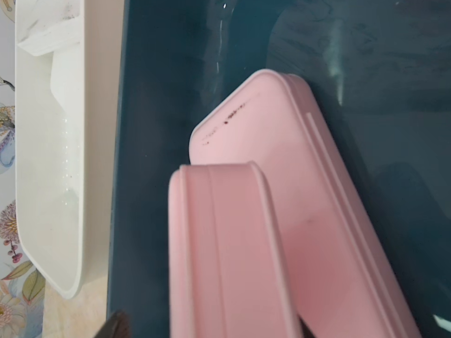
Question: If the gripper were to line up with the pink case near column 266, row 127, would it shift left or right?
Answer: right

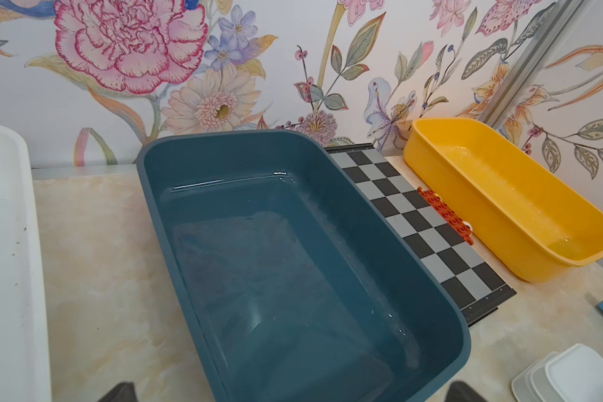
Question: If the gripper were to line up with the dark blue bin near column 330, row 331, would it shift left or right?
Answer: right

